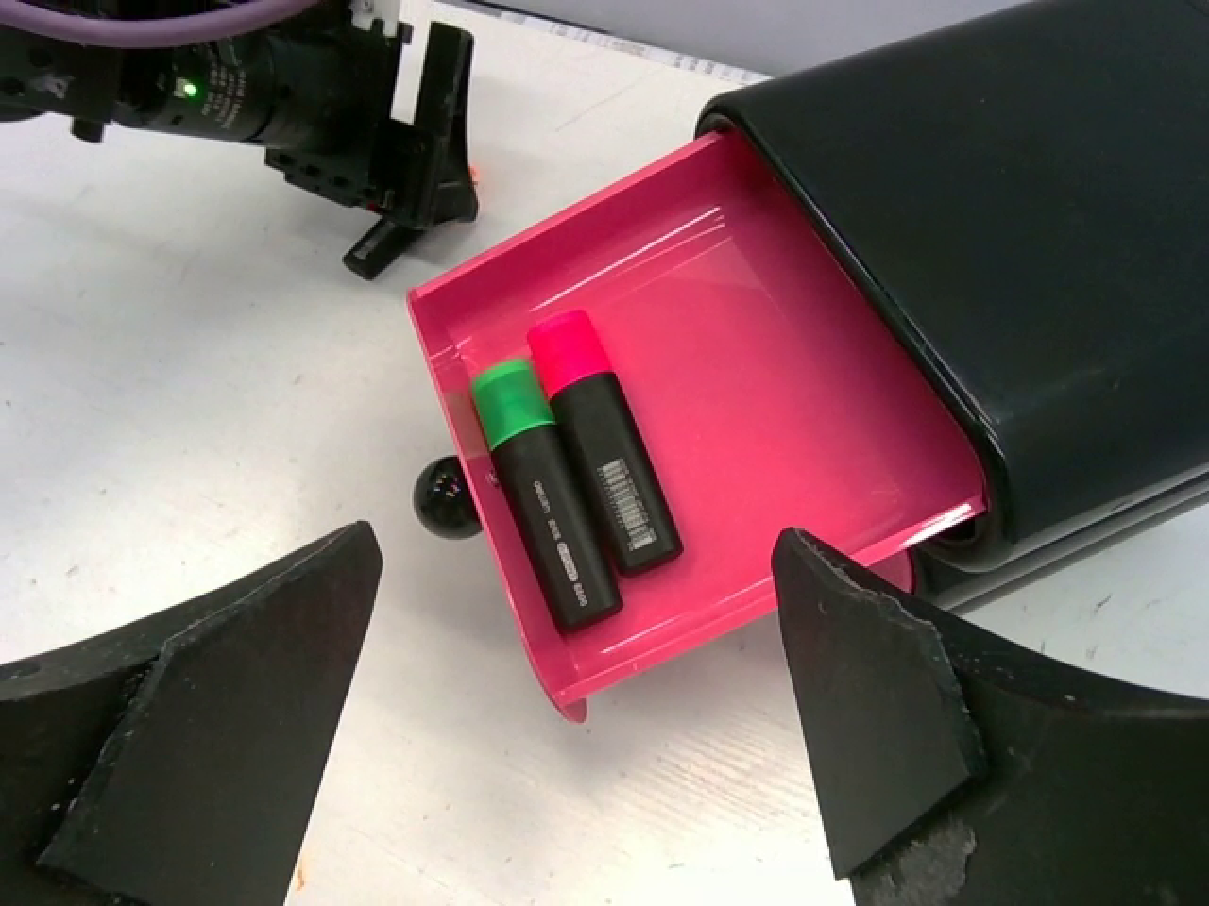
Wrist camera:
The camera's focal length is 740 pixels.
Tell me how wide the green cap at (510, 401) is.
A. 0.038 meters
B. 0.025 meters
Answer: B
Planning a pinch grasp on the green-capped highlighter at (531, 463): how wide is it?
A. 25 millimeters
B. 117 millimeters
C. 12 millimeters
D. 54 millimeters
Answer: A
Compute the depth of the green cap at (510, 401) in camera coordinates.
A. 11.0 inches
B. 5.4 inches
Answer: A
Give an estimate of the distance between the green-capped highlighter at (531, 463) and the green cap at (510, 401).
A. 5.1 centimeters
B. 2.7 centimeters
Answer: B
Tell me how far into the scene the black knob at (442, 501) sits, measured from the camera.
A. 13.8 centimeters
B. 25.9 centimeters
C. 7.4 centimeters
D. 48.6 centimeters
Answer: B
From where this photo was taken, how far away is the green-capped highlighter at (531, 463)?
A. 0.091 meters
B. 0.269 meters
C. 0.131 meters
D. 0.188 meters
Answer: B
